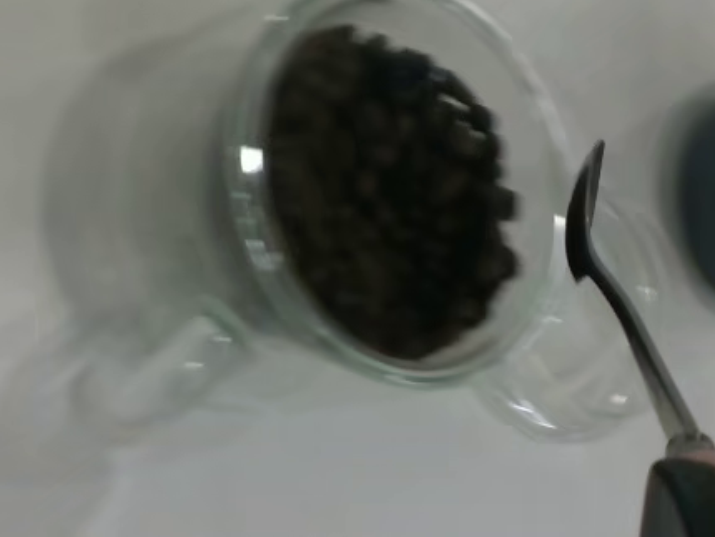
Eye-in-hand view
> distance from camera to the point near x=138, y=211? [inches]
10.5
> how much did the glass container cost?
Can't tell its price from the photo.
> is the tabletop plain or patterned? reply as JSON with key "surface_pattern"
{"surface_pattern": "plain"}
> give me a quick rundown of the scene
A clear glass container holding dark, clumpy pieces sits on a pale surface, with more clear glass next to it. A metal utensil with a dark handle end reaches in from the lower right. The shot is blurry, and a dark object is partly visible at the right edge.
